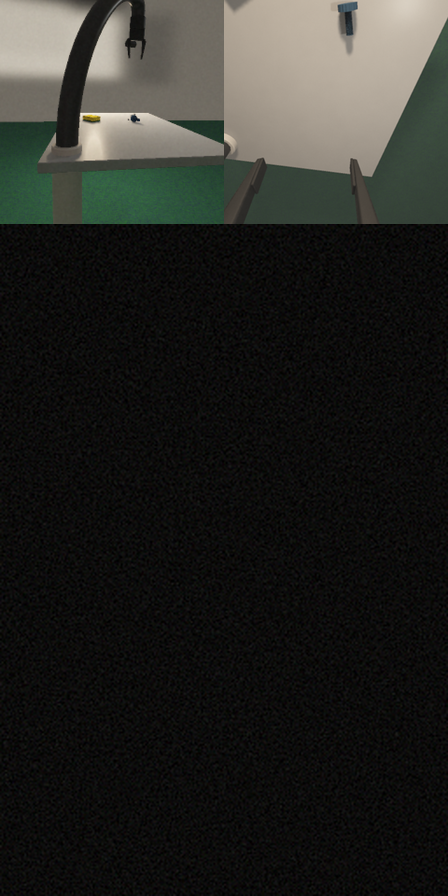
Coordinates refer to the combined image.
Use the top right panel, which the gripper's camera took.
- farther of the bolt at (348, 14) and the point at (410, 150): The point at (410, 150).
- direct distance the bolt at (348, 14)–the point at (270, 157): 51.4 centimeters.
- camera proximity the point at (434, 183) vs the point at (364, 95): The point at (364, 95).
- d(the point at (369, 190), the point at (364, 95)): 201.2 centimeters.
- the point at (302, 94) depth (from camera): 46.9 centimeters.
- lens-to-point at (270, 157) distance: 61.4 centimeters.
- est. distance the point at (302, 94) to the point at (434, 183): 220.7 centimeters.
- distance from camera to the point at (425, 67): 127.6 centimeters.
